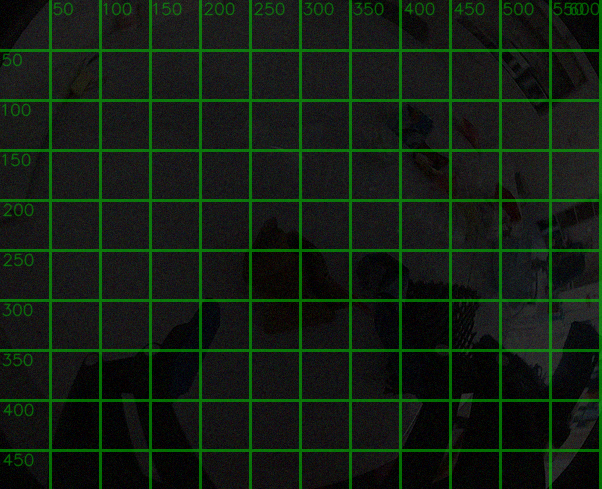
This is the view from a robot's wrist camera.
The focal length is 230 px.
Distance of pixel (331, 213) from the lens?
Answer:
209 mm or so.
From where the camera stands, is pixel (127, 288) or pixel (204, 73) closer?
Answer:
Pixel (127, 288).
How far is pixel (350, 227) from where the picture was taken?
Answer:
Pixel (350, 227) sits about 211 mm away.
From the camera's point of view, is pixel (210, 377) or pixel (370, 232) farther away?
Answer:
Pixel (370, 232) is the more distant one.
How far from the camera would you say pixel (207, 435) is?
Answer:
Roughly 132 mm.
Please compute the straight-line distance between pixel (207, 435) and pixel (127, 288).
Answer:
About 136 mm.
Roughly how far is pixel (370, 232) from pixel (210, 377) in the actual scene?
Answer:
About 190 mm apart.
